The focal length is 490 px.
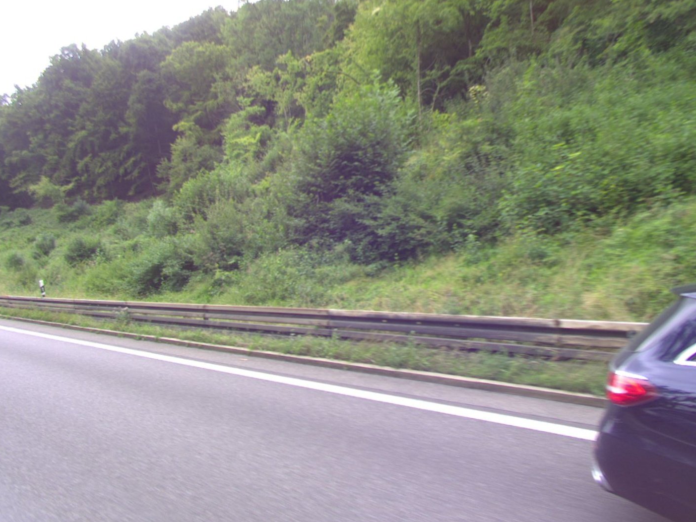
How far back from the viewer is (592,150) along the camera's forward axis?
430 inches

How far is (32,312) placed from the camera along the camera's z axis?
62.0 feet

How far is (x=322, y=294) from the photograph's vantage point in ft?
39.6

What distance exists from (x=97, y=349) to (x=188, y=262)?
9953 millimetres

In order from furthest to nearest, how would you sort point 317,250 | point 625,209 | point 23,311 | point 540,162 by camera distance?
point 23,311
point 317,250
point 540,162
point 625,209

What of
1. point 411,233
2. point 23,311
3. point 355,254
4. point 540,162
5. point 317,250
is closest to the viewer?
point 540,162

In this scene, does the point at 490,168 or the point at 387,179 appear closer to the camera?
the point at 490,168

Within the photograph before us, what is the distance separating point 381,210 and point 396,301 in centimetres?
397

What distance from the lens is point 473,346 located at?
691cm

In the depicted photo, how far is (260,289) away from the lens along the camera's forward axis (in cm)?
1387

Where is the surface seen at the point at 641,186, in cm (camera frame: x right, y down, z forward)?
(580, -143, 993)

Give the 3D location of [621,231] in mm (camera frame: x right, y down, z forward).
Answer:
(5111, -525, 9361)

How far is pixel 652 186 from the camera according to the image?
9.31 metres

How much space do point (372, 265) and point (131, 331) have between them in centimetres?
662

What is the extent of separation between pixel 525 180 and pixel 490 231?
4.29ft

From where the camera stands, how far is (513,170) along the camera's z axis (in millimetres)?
12548

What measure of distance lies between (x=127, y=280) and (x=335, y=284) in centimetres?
1292

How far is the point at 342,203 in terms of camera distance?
43.8ft

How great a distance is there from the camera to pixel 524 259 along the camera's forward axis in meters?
9.56

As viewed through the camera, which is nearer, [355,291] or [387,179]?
[355,291]

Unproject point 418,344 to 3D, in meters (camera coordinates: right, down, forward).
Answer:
(1.06, 1.23, 7.47)

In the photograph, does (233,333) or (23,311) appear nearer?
(233,333)

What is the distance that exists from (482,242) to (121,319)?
9.91 meters
